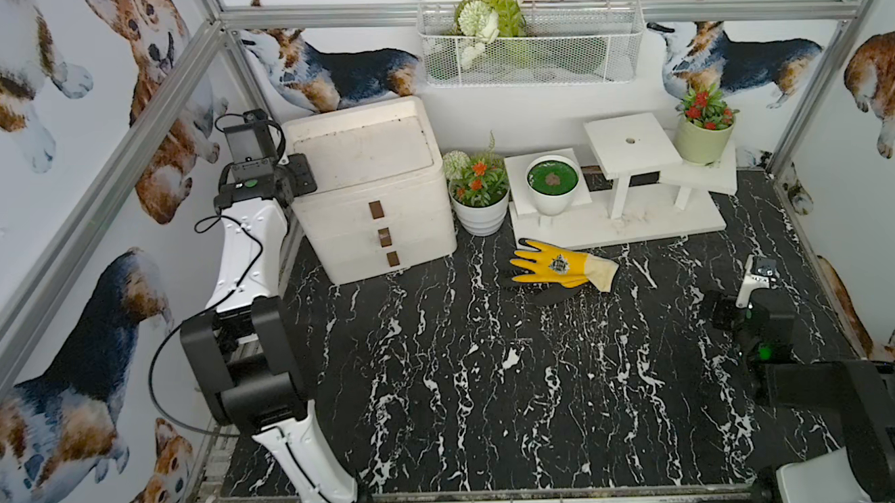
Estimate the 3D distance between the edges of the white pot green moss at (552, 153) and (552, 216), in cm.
11.6
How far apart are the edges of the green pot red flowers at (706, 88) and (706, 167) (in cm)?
17.5
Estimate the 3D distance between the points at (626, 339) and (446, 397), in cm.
35.0
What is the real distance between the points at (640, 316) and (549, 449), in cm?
31.1
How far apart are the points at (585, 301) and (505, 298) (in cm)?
16.2
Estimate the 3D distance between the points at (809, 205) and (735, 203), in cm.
16.1
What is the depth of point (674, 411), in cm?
88.0
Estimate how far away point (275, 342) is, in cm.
49.2
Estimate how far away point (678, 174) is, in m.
1.018
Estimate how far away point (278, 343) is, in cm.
49.3
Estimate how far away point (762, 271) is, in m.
0.820
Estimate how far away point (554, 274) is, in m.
1.026
